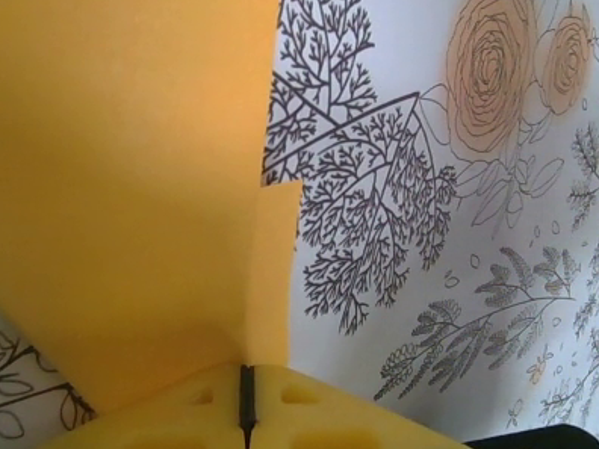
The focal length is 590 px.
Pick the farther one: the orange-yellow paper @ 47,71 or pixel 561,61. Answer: pixel 561,61
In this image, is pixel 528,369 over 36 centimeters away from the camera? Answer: nope
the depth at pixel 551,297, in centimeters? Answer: 19.5 centimeters
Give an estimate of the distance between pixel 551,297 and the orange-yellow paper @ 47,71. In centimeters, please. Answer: 17.5 centimeters
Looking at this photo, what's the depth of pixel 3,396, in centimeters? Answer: 6.8 centimeters
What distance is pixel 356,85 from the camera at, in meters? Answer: 0.101 meters
